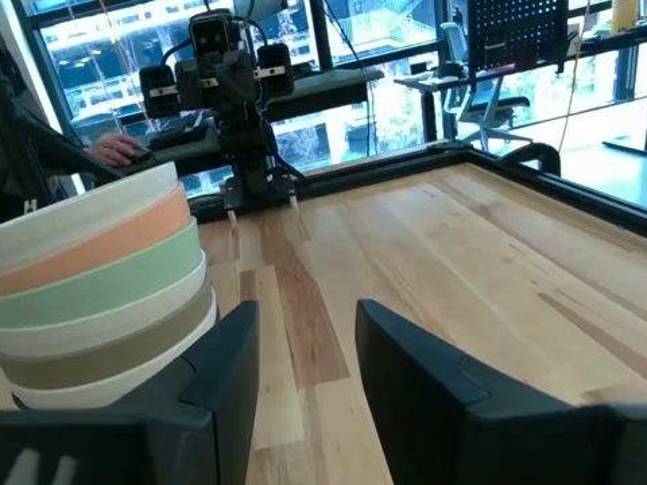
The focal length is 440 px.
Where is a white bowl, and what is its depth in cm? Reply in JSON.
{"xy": [15, 243], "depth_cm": 22.0}
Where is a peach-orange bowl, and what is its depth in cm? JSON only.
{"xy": [159, 221], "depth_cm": 25.8}
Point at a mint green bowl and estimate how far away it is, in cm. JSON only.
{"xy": [138, 275], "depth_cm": 24.7}
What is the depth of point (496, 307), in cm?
38.1
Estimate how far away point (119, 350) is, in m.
0.25
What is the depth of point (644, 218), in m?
0.44
